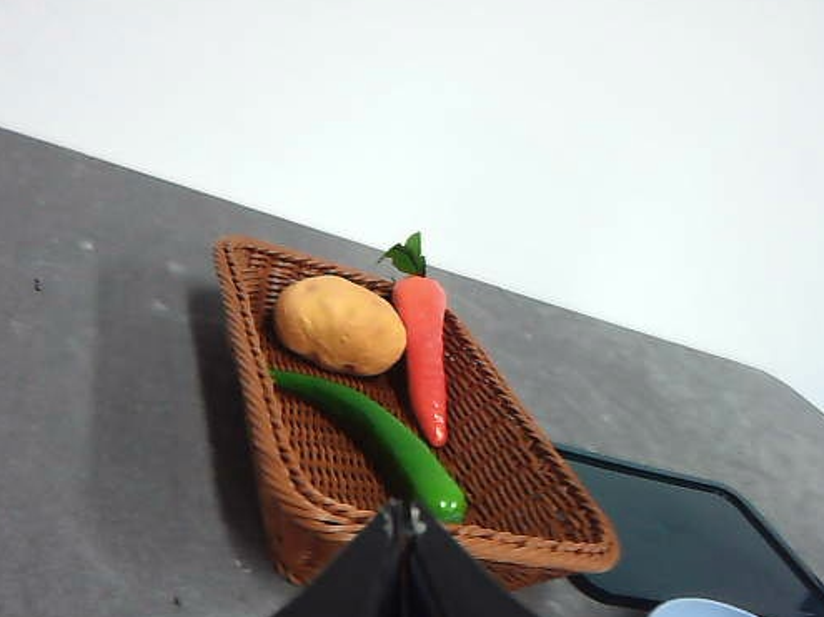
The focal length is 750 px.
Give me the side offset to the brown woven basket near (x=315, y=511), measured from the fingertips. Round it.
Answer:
That's 4 centimeters left.
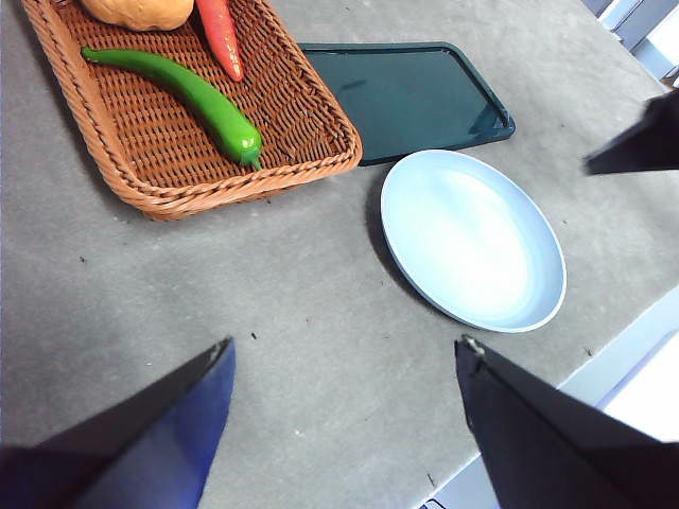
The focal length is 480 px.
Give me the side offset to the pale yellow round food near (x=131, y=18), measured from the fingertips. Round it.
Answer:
That's 18 centimeters left.
